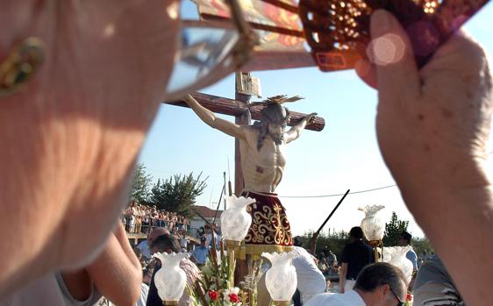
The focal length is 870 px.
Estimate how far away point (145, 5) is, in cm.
242.5
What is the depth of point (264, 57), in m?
2.754
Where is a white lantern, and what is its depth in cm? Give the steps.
Location: (170, 278)
Opposite edges: (170, 253), (171, 304)
Size in pixels = sqrt((171 - 170)^2 + (304 - 253)^2) = 51 px
True size: about 24.8 cm
Depth = focal length * true size / size in pixels = 870 * 24.8 / 51 = 423.1 cm
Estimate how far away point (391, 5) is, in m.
2.650
